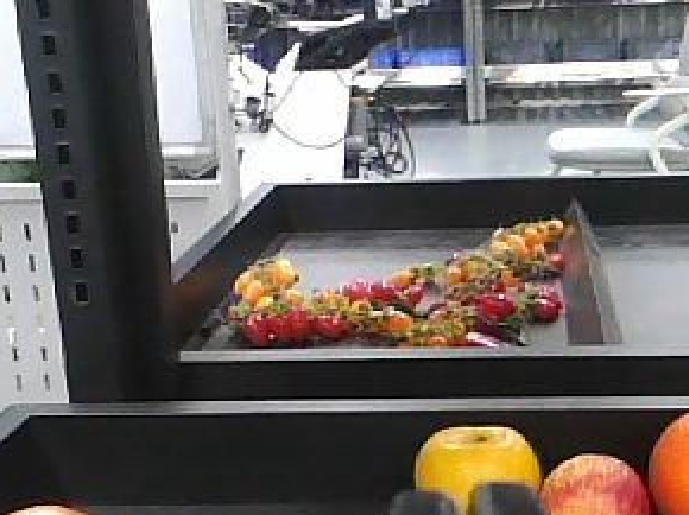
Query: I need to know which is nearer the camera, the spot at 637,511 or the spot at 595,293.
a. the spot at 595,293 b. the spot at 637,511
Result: b
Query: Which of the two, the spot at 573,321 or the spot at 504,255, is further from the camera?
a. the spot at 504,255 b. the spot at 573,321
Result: a
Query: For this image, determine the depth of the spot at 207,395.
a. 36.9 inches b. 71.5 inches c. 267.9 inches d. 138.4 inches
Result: a
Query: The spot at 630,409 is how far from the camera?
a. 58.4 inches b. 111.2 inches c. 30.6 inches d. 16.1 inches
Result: c
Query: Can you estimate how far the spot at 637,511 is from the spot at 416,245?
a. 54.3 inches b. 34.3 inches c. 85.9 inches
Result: b
